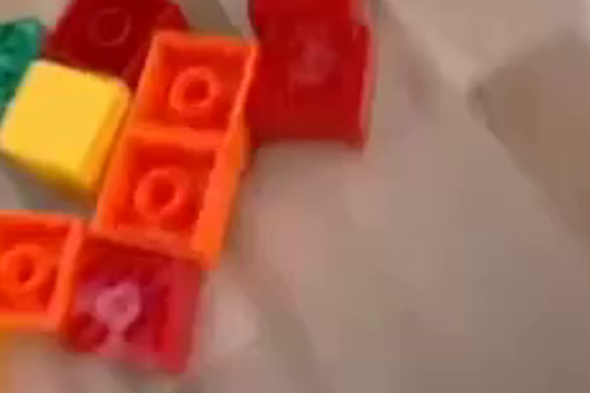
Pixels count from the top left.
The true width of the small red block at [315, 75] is 3 cm.
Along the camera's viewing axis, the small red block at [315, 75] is 24 cm out.
